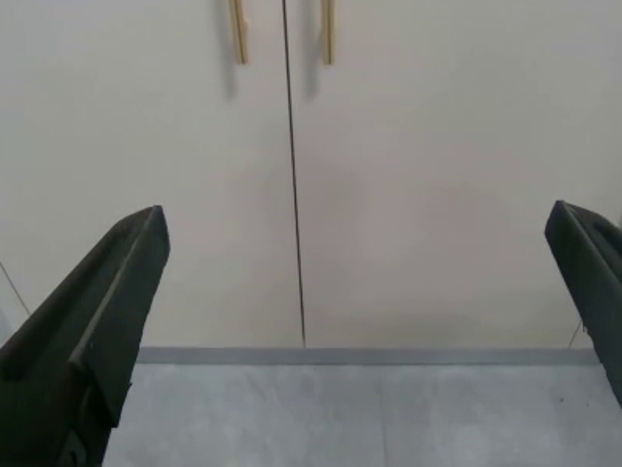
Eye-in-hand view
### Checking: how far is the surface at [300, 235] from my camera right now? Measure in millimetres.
Maybe 644 mm.

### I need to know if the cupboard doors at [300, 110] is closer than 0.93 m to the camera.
Yes

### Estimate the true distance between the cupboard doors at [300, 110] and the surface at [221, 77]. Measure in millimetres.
It's about 86 mm.

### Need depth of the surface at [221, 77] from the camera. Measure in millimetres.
Its depth is about 520 mm.

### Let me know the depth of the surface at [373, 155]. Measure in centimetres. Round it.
The surface at [373, 155] sits about 57 cm away.

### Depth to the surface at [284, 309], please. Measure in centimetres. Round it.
About 73 cm.

